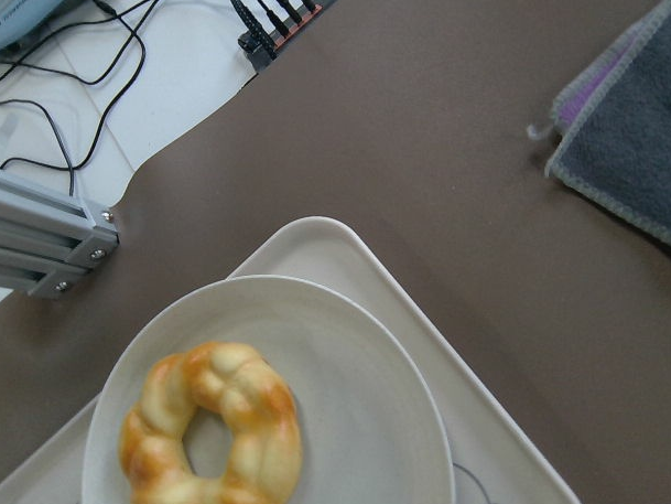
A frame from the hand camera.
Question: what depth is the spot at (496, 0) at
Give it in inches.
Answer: Its depth is about 11.1 in.

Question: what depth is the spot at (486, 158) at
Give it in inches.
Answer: Its depth is about 10.4 in.

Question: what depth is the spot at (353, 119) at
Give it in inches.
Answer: Its depth is about 11.9 in.

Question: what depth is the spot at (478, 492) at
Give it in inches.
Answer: Its depth is about 9.0 in.

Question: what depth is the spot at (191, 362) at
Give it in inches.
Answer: Its depth is about 10.4 in.

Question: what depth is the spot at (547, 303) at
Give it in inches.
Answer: Its depth is about 9.3 in.

